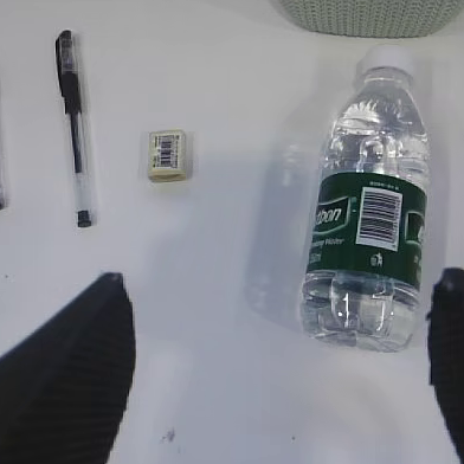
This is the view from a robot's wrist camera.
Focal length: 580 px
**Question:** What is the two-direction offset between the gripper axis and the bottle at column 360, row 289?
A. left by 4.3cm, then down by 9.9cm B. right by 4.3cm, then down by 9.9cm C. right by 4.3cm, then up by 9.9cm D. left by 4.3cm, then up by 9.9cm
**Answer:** B

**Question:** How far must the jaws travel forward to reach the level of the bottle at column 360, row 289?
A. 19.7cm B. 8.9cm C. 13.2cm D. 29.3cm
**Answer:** C

